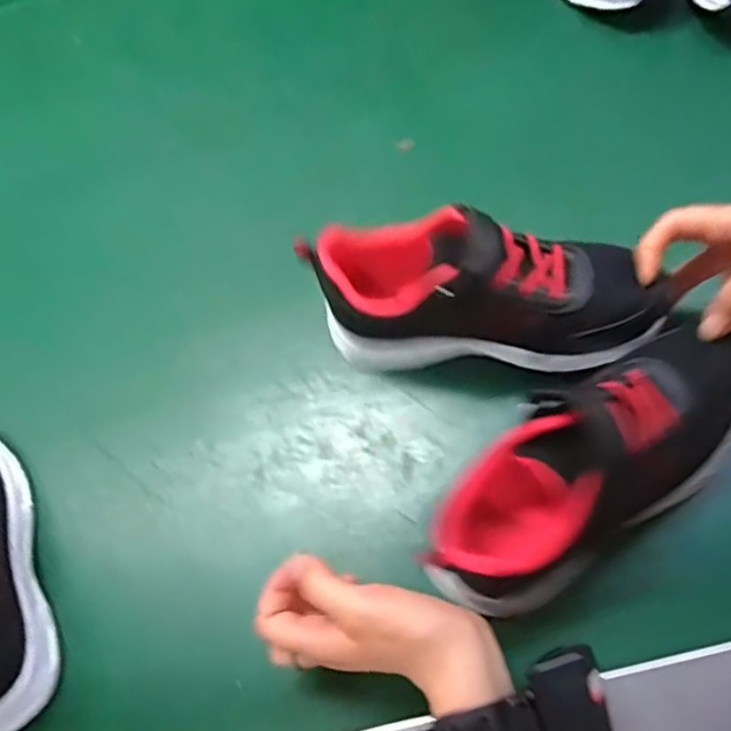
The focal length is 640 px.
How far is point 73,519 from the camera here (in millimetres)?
476

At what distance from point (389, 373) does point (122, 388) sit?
21.1 cm

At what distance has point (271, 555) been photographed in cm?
43.2

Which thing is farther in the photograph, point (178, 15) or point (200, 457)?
point (178, 15)

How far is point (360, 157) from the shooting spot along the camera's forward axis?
59.7cm

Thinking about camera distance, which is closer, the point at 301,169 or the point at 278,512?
the point at 278,512

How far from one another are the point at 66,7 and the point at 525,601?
0.738m

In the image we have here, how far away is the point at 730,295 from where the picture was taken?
365mm

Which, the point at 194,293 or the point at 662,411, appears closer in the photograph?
the point at 662,411

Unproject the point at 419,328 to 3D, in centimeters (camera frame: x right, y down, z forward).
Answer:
(4.2, -2.1, 45.8)

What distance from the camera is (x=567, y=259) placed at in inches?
16.57

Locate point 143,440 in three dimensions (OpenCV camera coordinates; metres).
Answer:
(-0.157, 0.062, 0.503)

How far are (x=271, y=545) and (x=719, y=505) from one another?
31.1 centimetres

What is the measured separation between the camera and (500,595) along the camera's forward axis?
360mm

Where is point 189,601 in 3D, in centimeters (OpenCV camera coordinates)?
(-11.3, 16.0, 42.8)

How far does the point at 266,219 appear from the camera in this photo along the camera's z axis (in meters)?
0.599

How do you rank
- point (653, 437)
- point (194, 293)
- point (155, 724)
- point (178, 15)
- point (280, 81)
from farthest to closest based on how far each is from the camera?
point (178, 15), point (280, 81), point (194, 293), point (155, 724), point (653, 437)

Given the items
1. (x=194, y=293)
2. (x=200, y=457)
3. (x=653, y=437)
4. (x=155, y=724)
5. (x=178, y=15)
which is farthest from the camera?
(x=178, y=15)

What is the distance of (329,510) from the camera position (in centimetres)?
43.6

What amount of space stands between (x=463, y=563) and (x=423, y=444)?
0.425 ft

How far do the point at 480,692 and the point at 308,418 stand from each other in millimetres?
242

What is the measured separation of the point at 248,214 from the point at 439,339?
0.235m

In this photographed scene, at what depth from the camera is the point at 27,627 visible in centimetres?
42.5
